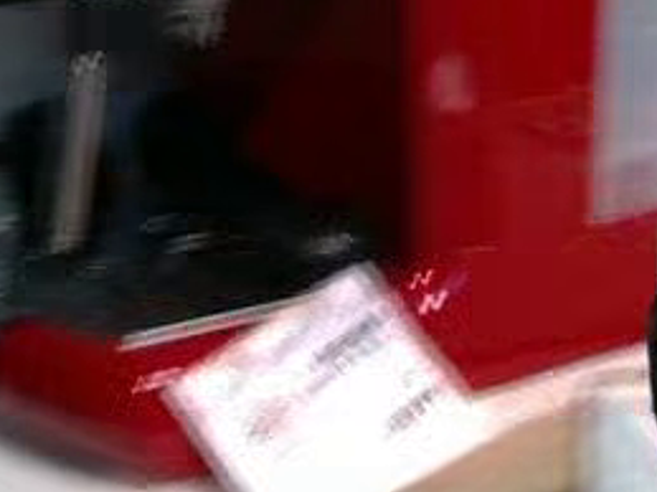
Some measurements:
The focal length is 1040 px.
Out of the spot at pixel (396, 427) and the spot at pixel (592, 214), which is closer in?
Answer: Should be the spot at pixel (396, 427).
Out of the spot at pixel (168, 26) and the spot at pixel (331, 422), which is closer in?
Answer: Should be the spot at pixel (331, 422).
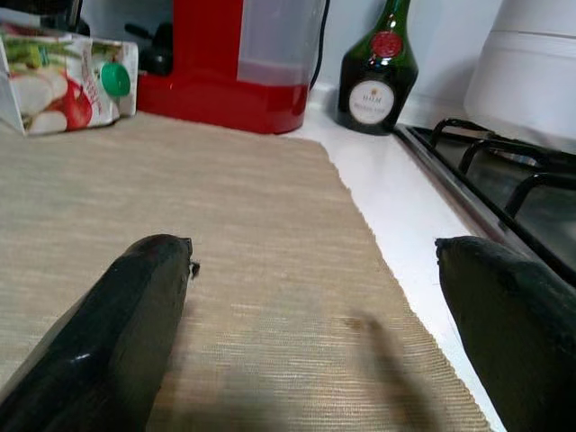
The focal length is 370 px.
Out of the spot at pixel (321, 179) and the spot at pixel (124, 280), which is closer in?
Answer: Should be the spot at pixel (124, 280).
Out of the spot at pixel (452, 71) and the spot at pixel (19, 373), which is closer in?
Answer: Should be the spot at pixel (19, 373).
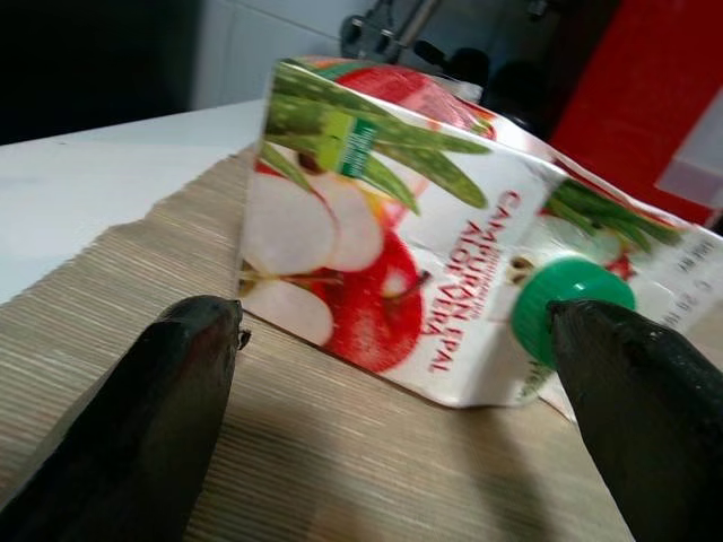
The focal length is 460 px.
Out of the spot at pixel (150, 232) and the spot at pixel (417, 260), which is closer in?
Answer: Should be the spot at pixel (417, 260).
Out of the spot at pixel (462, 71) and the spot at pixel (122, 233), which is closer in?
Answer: Should be the spot at pixel (122, 233).
